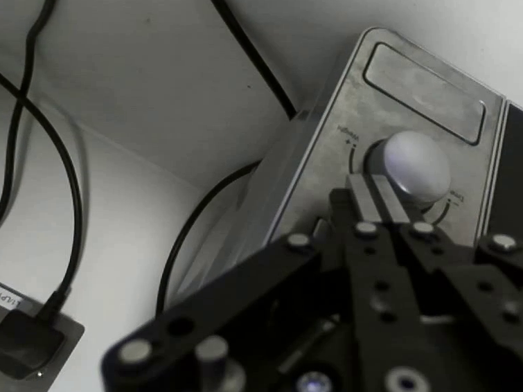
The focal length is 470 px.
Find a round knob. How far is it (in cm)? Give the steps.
Position in the image: (408, 157)
Endpoints: (380, 143), (450, 185)
Size in pixels = √((450 - 380)² + (185 - 143)²) = 82 px
True size ≈ 3.1 cm
Distance from the camera = focal length × true size / size in pixels = 470 × 3.1 / 82 = 17.8 cm
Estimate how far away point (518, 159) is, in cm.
21.6
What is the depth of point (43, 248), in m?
0.421
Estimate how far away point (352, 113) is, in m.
0.195
